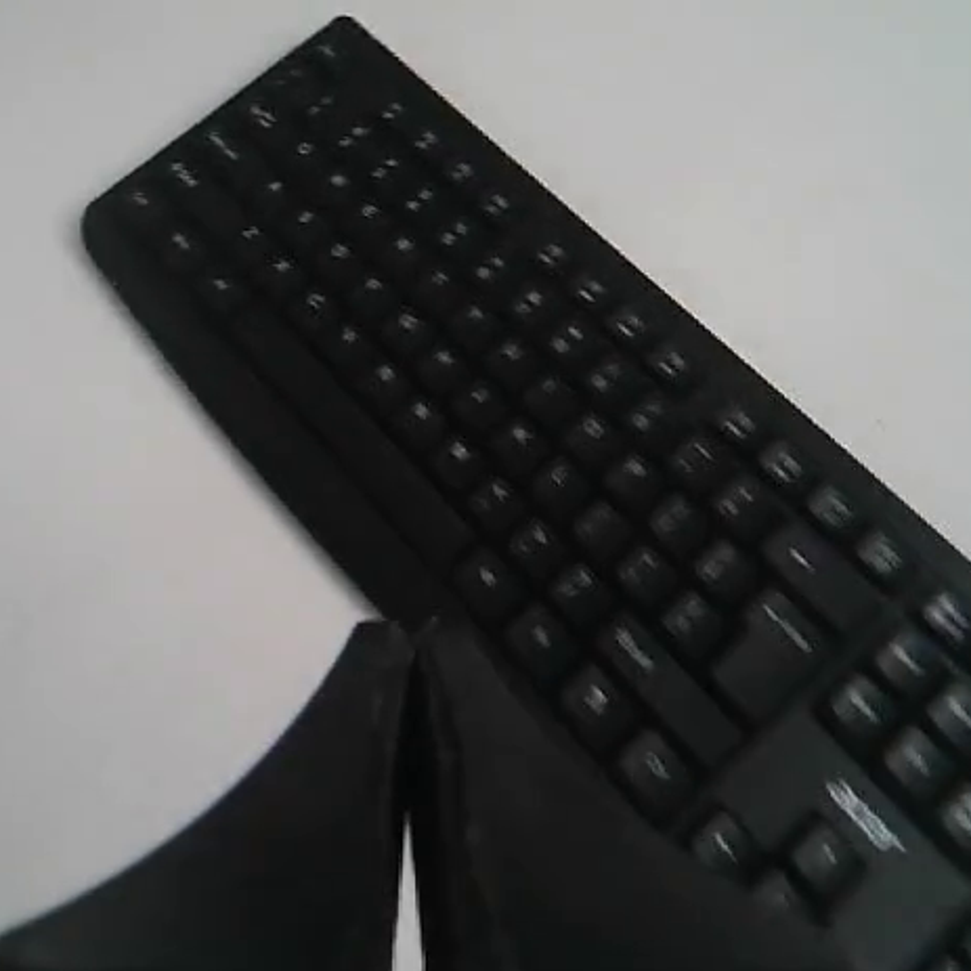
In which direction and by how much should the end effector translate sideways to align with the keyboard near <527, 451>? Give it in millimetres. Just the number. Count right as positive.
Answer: +44
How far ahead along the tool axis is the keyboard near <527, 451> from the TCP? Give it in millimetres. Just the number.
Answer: 215
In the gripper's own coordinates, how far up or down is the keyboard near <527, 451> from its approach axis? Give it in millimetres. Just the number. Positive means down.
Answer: +41
